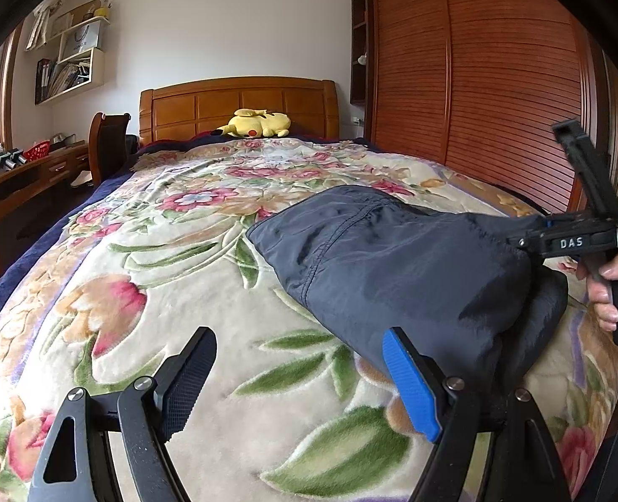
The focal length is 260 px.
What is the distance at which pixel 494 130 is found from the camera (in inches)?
28.75

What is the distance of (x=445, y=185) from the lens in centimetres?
70.9

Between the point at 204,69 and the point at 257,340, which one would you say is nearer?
the point at 257,340

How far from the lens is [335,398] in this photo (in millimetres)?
172

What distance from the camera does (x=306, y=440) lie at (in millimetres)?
141

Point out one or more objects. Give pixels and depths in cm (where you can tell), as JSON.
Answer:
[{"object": "floral blanket", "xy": [179, 277], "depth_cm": 30.0}, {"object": "yellow Pikachu plush", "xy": [259, 124], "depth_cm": 141.9}, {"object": "navy nylon garment", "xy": [410, 269]}]

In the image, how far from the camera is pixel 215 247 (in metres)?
0.37

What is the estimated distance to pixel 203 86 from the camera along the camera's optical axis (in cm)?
139.0

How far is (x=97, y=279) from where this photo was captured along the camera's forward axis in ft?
0.91

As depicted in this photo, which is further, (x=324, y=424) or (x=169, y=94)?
(x=169, y=94)

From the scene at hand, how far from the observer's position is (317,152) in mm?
1263

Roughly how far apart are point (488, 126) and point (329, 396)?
1086 millimetres

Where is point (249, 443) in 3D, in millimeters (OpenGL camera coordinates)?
(-39, -129, -136)

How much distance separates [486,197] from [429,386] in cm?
75.7

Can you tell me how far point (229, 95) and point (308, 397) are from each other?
181.9cm

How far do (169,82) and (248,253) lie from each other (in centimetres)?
176.7

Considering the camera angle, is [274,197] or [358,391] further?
[274,197]

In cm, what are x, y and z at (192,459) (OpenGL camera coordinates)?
(-7.6, -13.7, -11.7)
